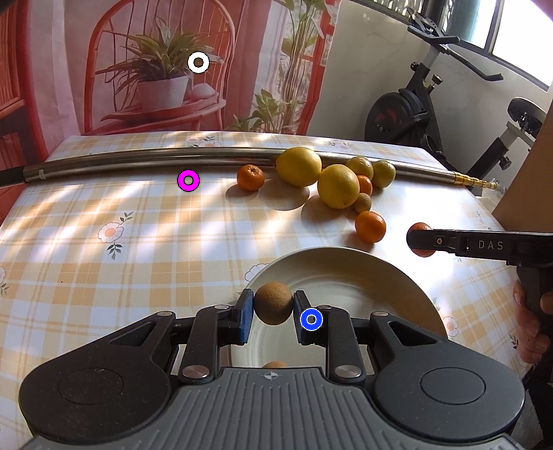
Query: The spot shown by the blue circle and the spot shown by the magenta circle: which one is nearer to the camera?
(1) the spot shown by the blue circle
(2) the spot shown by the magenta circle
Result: 1
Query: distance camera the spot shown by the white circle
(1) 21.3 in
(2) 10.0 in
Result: 1
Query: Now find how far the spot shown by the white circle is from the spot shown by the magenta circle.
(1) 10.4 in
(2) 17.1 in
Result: 2
